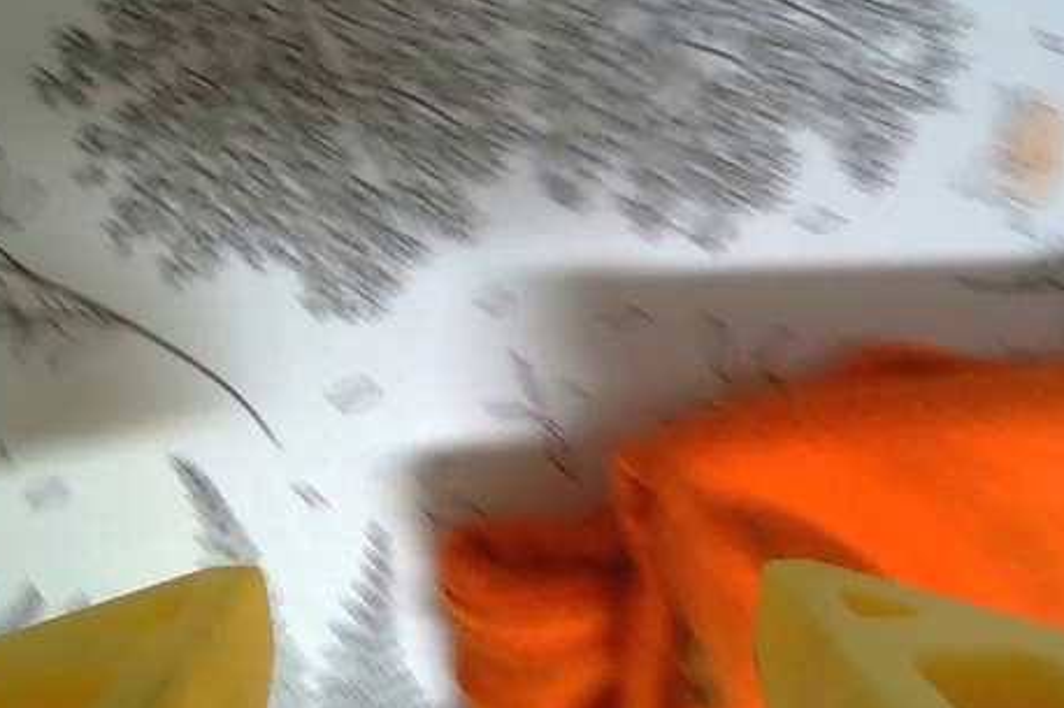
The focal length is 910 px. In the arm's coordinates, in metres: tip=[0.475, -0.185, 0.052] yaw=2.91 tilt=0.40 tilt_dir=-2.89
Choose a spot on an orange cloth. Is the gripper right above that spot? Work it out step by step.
Orange cloth: at (1055, 493)
Spot straight below the gripper: (430, 471)
Gap right in the image ≈ 0.093 m
Gap up in the image ≈ -0.013 m
Image right, in the arm's axes = (cos(yaw), sin(yaw)) = (cos(2.91), sin(2.91)) = (-0.973, 0.230)
Image up, in the arm's axes = (-sin(yaw), cos(yaw)) = (-0.230, -0.973)
Move = gap right · image right + gap up · image up = 0.093 · (-0.973, 0.230) + (-0.013) · (-0.230, -0.973) = (-0.087, 0.034) m
Target = tip + move = (0.475, -0.185) + (-0.087, 0.034) = (0.388, -0.151) m
Length of the move = √((-0.087)² + 0.034²) = 0.093 m
Lined up (within 0.02 m)? 0.093 ≥ 0.02, so no
